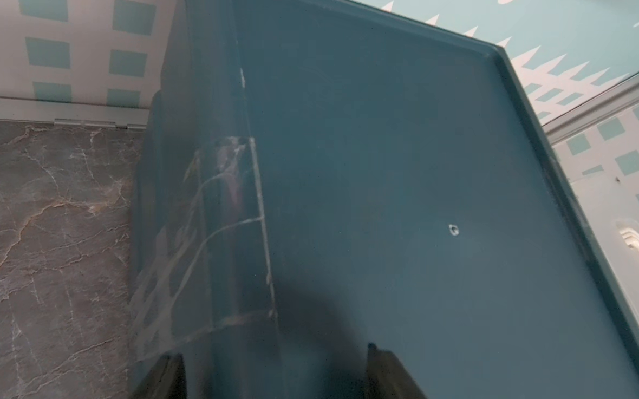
What depth would a depth sensor at the camera report for the dark teal drawer cabinet near <392, 195>?
139 millimetres
What depth does the camera see the surface at <38, 203> at?
254 millimetres
From the camera, how far is the surface at <400, 354>?
114 millimetres
